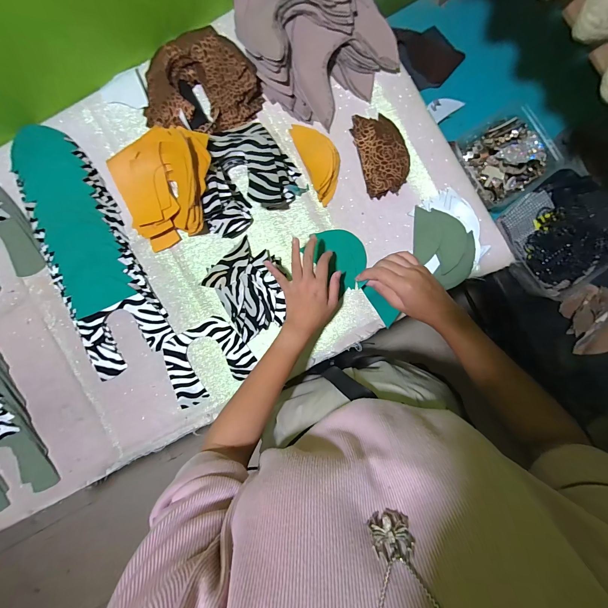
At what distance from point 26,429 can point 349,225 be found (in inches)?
26.46

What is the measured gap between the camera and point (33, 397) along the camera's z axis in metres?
0.527

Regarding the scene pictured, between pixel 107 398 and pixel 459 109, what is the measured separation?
909mm

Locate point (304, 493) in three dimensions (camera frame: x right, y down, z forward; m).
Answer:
(0.000, 0.141, 0.215)

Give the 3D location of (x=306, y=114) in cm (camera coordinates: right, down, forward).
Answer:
(0.4, -32.7, 49.9)

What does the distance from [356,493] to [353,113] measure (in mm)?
549

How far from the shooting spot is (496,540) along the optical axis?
17.9 centimetres

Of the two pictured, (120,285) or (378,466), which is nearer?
(378,466)

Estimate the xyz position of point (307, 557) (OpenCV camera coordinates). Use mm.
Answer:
(2, 159, 181)

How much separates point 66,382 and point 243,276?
376 millimetres

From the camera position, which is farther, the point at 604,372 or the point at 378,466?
the point at 604,372

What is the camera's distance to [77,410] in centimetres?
51.7

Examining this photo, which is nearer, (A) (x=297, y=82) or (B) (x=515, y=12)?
(A) (x=297, y=82)

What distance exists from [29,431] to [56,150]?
19.65 inches

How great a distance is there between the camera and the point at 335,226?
51.1 cm

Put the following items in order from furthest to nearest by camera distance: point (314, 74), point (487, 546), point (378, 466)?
point (314, 74), point (378, 466), point (487, 546)

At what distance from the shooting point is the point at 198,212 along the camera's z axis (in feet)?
1.578

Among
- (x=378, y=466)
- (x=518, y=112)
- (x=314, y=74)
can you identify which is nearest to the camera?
(x=378, y=466)

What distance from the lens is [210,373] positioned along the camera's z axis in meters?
0.511

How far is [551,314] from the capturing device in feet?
1.946

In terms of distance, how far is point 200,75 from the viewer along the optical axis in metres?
0.503

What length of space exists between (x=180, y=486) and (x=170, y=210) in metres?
0.418

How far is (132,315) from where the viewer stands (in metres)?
0.509
